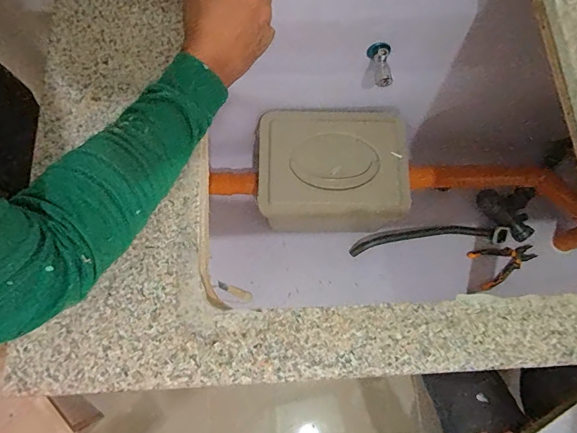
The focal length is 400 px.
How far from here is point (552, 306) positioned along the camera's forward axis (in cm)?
38.9

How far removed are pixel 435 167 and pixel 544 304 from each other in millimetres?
696

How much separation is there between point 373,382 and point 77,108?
1066 millimetres

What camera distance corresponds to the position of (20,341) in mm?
372

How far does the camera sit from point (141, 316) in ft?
1.253

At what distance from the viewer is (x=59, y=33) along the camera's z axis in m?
0.468

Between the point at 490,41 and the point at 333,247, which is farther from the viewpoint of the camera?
the point at 333,247

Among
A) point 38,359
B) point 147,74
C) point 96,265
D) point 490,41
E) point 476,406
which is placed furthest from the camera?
point 476,406

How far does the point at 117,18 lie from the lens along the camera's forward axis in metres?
0.478

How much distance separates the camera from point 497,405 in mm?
844

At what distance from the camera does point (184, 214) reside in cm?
41.2

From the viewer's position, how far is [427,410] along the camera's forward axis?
3.786 feet

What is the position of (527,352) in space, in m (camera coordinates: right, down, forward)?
(0.225, 0.128, 0.376)

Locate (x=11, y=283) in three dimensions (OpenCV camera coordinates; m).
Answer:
(-0.175, 0.042, 0.253)

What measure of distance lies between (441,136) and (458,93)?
5.06 inches

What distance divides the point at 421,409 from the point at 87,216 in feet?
3.729

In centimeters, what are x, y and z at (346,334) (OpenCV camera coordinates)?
(5.5, 11.2, 38.0)

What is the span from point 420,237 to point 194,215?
88.9 centimetres

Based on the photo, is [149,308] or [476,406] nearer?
[149,308]

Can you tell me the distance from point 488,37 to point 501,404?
737mm

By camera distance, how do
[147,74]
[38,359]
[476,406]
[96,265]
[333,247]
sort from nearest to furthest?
[96,265], [38,359], [147,74], [476,406], [333,247]

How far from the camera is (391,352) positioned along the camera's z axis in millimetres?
376
